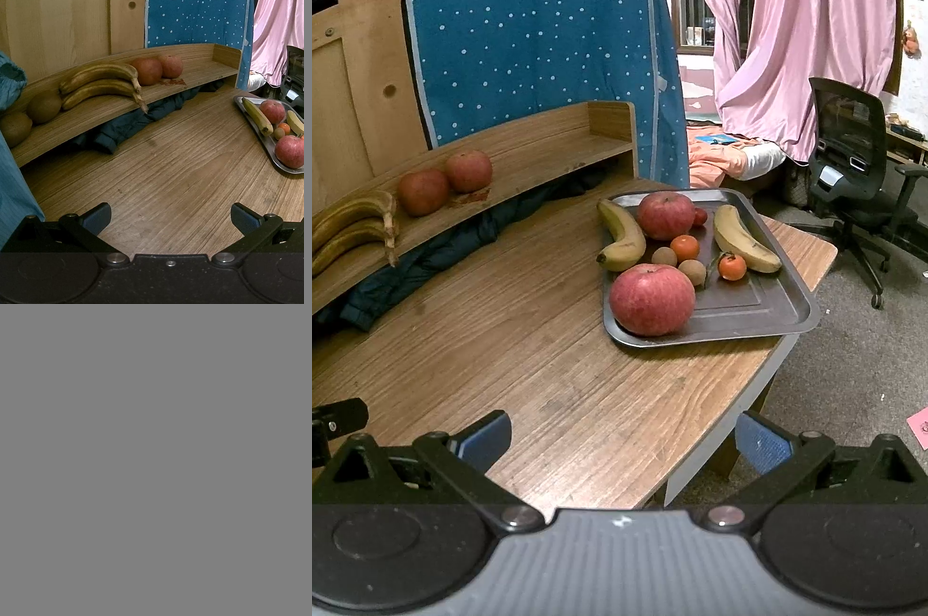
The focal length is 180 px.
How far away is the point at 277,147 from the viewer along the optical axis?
0.914 ft

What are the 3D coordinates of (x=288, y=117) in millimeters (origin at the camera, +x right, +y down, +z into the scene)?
(356, -95, 383)

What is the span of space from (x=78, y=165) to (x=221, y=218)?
241 mm

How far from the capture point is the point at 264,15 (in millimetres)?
1530

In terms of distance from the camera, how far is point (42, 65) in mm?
274

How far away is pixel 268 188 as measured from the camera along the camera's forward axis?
0.828ft

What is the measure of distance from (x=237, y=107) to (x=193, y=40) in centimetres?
26.8

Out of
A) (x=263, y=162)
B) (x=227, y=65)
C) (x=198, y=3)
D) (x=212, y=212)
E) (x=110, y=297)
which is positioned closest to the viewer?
(x=110, y=297)

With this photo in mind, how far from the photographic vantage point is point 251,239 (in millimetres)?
64

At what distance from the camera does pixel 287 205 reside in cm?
22.3

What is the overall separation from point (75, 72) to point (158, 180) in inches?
9.34

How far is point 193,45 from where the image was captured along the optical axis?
1.579 feet

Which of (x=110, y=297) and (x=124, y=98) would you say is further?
(x=124, y=98)

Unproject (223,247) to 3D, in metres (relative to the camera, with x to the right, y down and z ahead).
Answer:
(0.084, 0.115, 0.190)

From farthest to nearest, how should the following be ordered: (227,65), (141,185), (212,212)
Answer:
(227,65) → (141,185) → (212,212)

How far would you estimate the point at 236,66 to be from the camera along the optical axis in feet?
1.701

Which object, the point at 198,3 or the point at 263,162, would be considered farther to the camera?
the point at 198,3

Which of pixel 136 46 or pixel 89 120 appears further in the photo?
pixel 136 46

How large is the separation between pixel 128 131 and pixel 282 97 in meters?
1.615

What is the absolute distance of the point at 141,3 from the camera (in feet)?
1.040

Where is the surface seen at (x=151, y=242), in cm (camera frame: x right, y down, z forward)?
(-0.2, 10.6, 20.2)

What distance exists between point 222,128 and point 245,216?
302 millimetres

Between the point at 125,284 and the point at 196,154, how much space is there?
0.287 metres
